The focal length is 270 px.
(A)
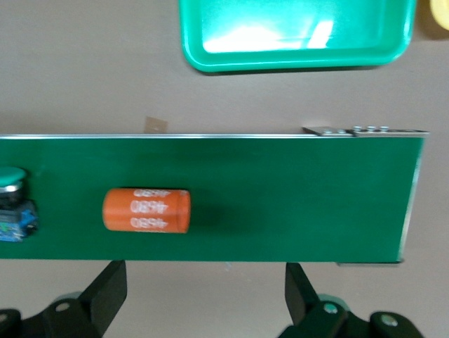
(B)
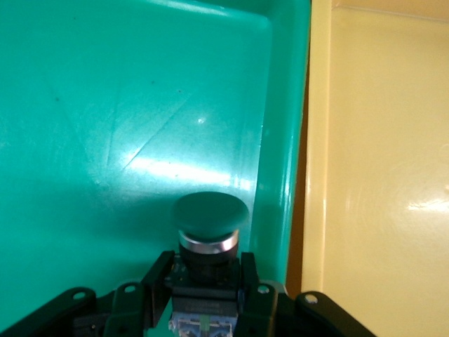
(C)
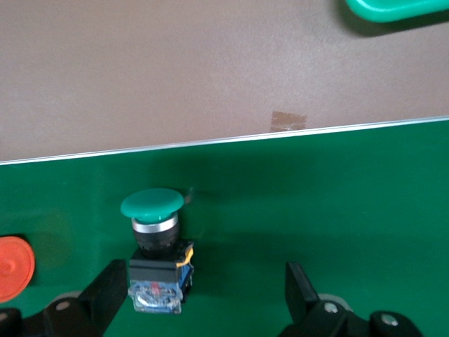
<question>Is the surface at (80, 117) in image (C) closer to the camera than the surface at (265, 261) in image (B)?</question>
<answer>no</answer>
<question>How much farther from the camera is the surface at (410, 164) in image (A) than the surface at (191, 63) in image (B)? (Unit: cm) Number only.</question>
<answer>9.0</answer>
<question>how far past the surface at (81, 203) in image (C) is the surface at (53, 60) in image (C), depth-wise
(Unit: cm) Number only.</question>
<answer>6.0</answer>
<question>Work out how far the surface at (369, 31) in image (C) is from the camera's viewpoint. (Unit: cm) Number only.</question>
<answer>20.9</answer>
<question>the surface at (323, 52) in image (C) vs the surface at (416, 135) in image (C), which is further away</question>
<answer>surface at (323, 52) in image (C)</answer>
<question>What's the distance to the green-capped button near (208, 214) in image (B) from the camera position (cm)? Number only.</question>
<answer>13.6</answer>
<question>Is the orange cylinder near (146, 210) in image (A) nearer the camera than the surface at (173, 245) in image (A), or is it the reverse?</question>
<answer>orange cylinder near (146, 210) in image (A)</answer>
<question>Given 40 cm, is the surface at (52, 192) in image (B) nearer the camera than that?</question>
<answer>yes</answer>
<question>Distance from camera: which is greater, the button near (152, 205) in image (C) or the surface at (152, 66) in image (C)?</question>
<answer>surface at (152, 66) in image (C)</answer>
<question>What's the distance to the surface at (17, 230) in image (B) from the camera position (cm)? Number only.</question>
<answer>17.6</answer>
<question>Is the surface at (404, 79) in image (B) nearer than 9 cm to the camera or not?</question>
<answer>no</answer>
